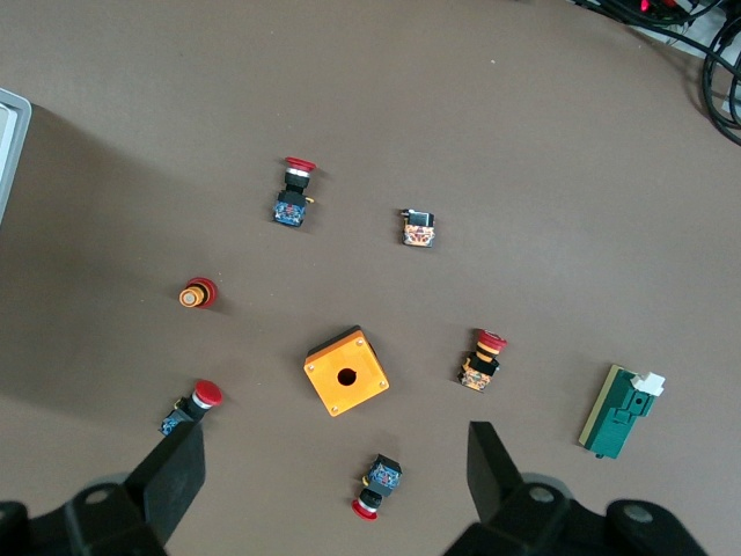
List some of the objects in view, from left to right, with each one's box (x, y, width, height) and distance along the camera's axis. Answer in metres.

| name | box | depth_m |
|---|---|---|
| small toy figure | [160, 380, 62, 56] | 0.554 |
| small toy figure | [179, 277, 39, 31] | 0.533 |
| small toy figure | [273, 158, 43, 69] | 0.533 |
| yellow cube | [303, 327, 86, 90] | 0.539 |
| small toy figure | [352, 454, 50, 66] | 0.585 |
| small toy figure | [401, 209, 34, 39] | 0.547 |
| small toy figure | [458, 330, 49, 62] | 0.575 |
| small toy figure | [579, 365, 86, 94] | 0.584 |

